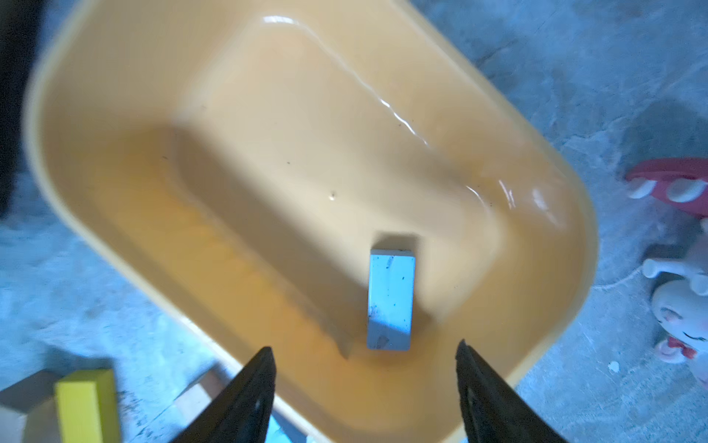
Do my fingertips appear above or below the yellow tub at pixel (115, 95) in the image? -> below
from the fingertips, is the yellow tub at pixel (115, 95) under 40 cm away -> yes
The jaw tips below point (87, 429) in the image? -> no
